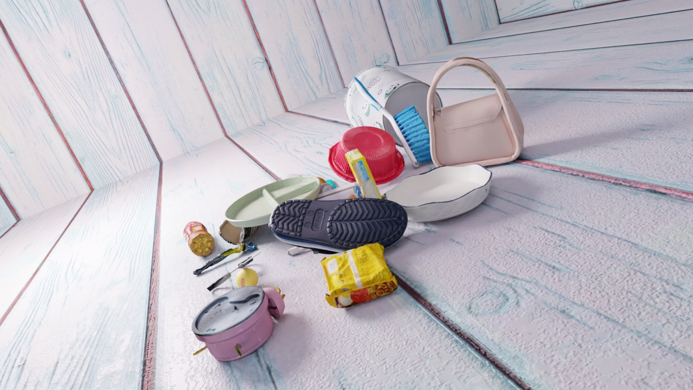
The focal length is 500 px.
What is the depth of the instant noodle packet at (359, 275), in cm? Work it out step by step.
Edges: (325, 298), (394, 276)
Actual size across the line of sight ≈ 11.5 cm
Size in the image = sqrt((394 - 325)^2 + (298 - 276)^2) = 72 px
Distance from the camera = focal length * actual size / size in the image = 500 * 11.5 / 72 = 79.9 cm
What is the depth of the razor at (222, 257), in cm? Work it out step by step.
Edges: (193, 273), (255, 245)
Actual size across the line of sight ≈ 14.9 cm
Size in the image = sqrt((255 - 193)^2 + (273 - 245)^2) = 68 px
Distance from the camera = focal length * actual size / size in the image = 500 * 14.9 / 68 = 109.6 cm
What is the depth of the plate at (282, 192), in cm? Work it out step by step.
Edges: (228, 222), (317, 177)
Actual size across the line of sight ≈ 22.5 cm
Size in the image = sqrt((317 - 228)^2 + (222 - 177)^2) = 100 px
Distance from the camera = focal length * actual size / size in the image = 500 * 22.5 / 100 = 112.5 cm
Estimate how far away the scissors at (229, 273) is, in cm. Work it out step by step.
Edges: (208, 290), (254, 256)
Actual size across the line of sight ≈ 10.8 cm
Size in the image = sqrt((254 - 208)^2 + (290 - 256)^2) = 57 px
Distance from the camera = focal length * actual size / size in the image = 500 * 10.8 / 57 = 94.7 cm
